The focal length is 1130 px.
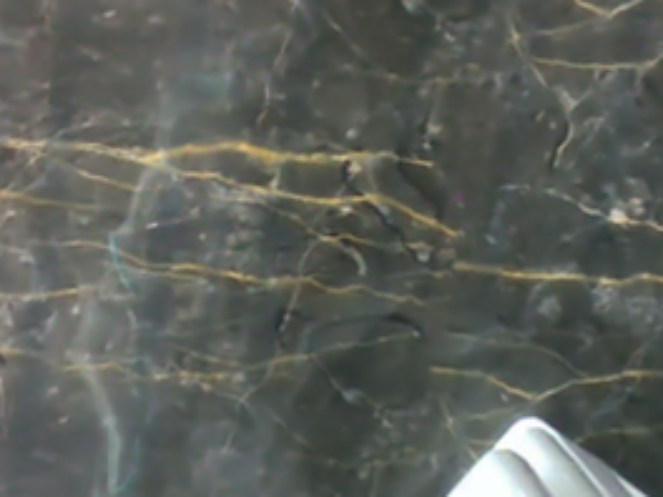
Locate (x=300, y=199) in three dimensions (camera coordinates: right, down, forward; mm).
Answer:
(-11, -17, 401)

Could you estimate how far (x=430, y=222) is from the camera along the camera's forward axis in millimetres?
406

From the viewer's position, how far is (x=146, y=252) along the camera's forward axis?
1.311 feet

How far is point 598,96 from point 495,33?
4.4 centimetres

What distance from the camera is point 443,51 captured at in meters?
0.397

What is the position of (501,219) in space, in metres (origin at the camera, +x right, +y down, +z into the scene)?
(0.061, -0.010, 0.408)

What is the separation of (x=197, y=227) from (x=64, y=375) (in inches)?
2.77

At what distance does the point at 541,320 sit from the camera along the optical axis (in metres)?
0.416

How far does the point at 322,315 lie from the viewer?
0.409 m

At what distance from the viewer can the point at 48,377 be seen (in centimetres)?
40.4

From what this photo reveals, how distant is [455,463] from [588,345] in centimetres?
6.7

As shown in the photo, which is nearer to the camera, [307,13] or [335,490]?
[307,13]

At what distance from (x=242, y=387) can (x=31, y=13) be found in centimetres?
14.8

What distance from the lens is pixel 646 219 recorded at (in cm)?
41.3

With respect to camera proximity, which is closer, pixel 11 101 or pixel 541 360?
pixel 11 101

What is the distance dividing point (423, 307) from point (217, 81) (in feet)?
0.358

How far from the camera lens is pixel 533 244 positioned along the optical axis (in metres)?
0.411

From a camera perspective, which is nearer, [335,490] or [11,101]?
[11,101]

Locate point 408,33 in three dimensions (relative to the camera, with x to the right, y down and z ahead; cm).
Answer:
(2.7, -7.5, 39.5)

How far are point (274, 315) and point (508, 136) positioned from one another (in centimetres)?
10.5

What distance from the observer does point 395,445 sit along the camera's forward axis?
0.420 m
